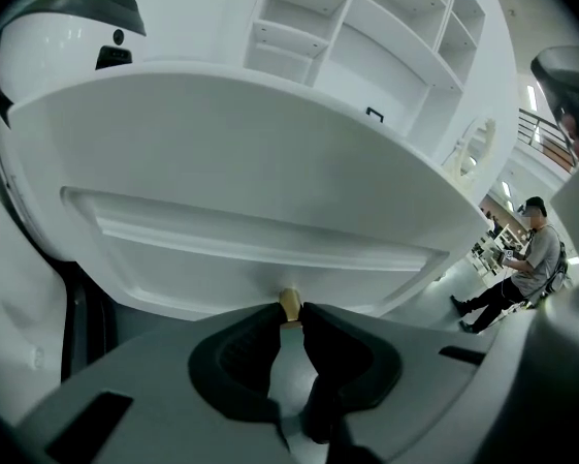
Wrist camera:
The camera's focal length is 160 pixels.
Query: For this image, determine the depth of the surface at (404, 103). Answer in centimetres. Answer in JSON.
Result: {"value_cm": 65.8}
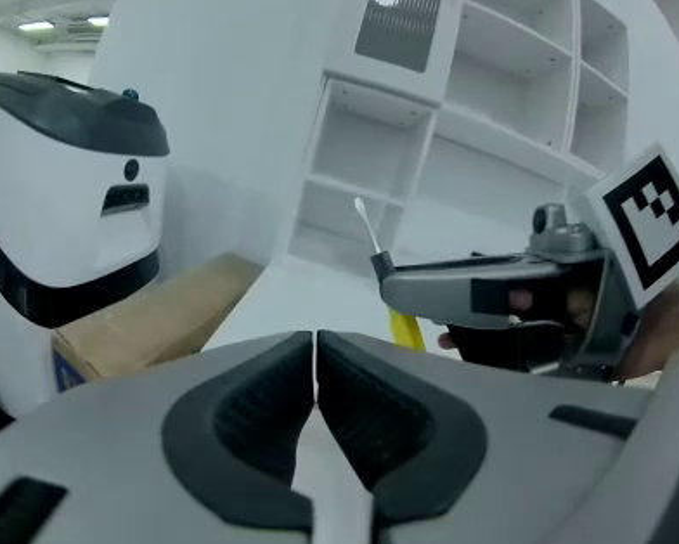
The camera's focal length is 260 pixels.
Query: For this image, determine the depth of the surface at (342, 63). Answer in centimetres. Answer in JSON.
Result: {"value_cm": 50.9}
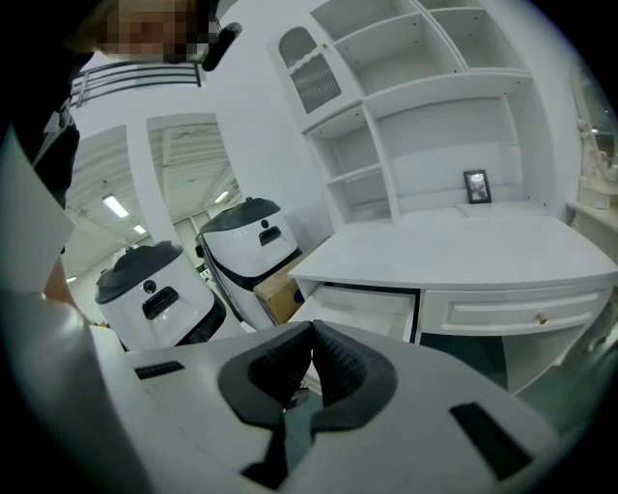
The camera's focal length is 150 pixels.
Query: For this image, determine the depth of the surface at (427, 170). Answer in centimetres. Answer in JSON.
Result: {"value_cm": 57.6}
